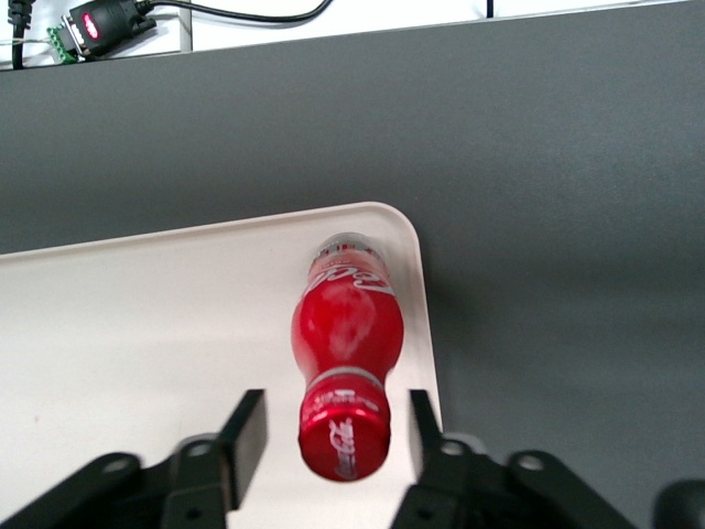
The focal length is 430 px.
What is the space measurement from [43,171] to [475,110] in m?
0.336

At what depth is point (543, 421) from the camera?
0.288m

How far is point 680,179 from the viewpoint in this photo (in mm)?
289

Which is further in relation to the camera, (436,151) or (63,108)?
(63,108)

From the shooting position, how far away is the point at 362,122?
1.022 ft

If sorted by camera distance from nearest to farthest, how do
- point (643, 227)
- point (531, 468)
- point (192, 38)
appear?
1. point (531, 468)
2. point (643, 227)
3. point (192, 38)

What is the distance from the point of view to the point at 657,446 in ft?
0.919

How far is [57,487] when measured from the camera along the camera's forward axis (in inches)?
3.67

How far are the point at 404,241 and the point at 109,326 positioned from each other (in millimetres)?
232

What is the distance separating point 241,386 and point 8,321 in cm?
19.4

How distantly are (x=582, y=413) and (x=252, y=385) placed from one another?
230 mm

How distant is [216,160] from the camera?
0.320 meters

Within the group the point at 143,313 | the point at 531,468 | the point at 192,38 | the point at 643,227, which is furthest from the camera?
the point at 192,38

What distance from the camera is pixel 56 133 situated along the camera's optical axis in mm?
333

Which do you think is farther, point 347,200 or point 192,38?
point 192,38

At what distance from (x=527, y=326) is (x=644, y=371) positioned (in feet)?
0.271

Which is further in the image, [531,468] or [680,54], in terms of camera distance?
[680,54]

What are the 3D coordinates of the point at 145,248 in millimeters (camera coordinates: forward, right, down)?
(322, -161, -13)

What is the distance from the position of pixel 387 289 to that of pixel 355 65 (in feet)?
0.655

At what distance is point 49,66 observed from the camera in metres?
0.336

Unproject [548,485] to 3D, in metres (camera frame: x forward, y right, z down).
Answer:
(0.090, 0.041, 0.047)

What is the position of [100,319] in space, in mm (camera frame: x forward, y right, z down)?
(322, -196, 41)

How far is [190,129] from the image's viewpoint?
1.060ft
